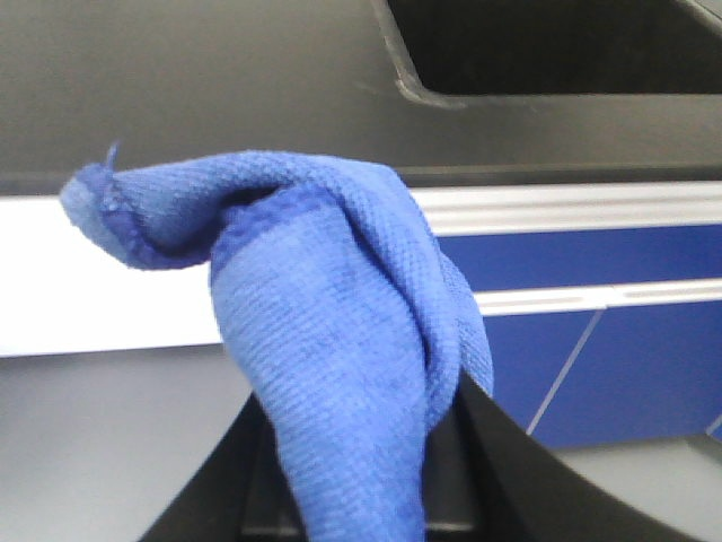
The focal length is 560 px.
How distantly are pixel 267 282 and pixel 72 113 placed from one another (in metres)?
0.532

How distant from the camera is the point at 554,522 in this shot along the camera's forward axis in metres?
0.066

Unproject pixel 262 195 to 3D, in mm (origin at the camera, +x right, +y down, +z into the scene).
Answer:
(-17, -10, 101)

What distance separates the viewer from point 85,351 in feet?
4.040

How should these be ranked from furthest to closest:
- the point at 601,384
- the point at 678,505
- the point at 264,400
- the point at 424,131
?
the point at 678,505, the point at 601,384, the point at 424,131, the point at 264,400

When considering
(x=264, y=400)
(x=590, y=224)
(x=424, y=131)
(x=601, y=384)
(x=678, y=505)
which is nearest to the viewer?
(x=264, y=400)

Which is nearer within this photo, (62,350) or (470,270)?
(470,270)

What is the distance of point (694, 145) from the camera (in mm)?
583

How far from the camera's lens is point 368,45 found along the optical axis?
0.693 meters

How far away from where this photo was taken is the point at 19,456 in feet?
3.496

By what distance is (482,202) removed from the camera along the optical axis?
0.574 m

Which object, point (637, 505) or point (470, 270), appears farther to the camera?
point (637, 505)

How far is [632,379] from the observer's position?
3.027ft

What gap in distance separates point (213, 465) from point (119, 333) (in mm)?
1214

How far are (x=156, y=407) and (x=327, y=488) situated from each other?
1.186 m

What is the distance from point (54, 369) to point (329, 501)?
130.9 cm

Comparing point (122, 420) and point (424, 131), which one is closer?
point (424, 131)

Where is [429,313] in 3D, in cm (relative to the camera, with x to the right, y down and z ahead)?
(1.2, 1.0, 9.5)

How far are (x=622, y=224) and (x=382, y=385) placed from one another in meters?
0.631

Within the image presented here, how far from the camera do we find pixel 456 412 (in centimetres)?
9.9

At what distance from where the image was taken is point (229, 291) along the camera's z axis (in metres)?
0.093

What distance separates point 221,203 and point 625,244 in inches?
26.14

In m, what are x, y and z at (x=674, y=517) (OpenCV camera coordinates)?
(0.611, 0.517, 1.098)
